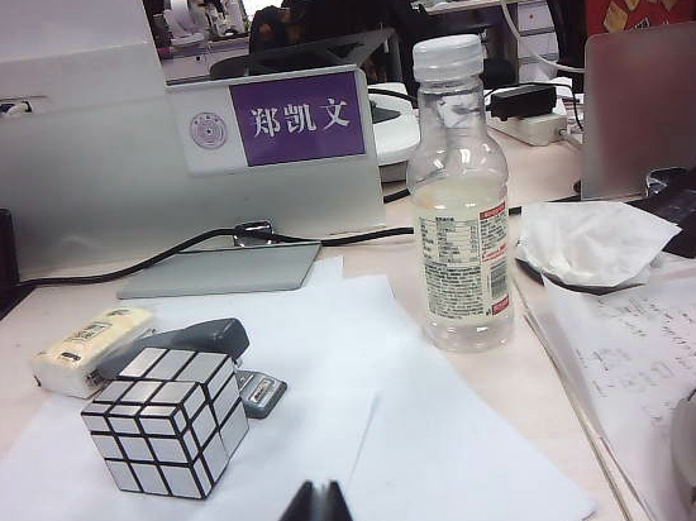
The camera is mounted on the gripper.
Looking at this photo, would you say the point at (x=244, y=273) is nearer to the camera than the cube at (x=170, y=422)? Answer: No
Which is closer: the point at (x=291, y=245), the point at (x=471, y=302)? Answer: point at (x=471, y=302)
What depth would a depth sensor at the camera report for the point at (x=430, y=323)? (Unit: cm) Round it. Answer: 41
